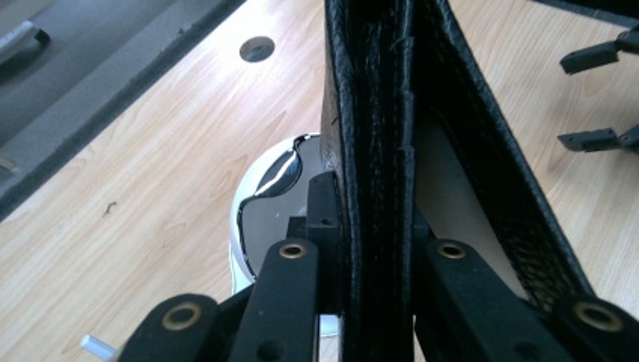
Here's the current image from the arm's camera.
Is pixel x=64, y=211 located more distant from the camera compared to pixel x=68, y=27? nope
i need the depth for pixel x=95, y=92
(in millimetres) 1285 mm
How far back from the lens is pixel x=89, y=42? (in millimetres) 1427 mm
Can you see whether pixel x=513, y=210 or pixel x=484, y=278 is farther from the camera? pixel x=513, y=210
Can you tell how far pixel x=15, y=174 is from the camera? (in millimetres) 1159 mm
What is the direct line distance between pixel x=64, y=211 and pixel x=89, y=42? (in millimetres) 1431 mm
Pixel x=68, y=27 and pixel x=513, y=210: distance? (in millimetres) 1988 mm
